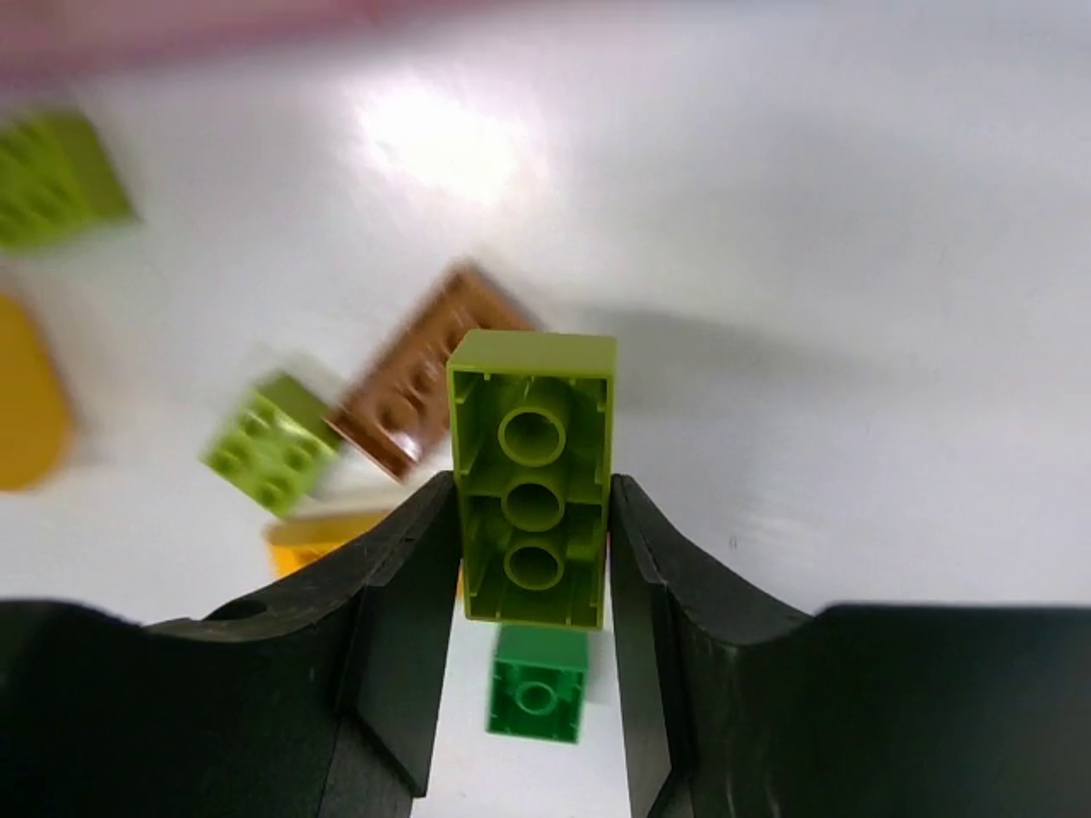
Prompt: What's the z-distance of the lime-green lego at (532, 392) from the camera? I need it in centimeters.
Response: 12.7cm or so.

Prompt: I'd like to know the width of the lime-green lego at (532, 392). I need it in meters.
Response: The lime-green lego at (532, 392): about 0.030m.

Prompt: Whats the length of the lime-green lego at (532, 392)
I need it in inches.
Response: close to 2.5in

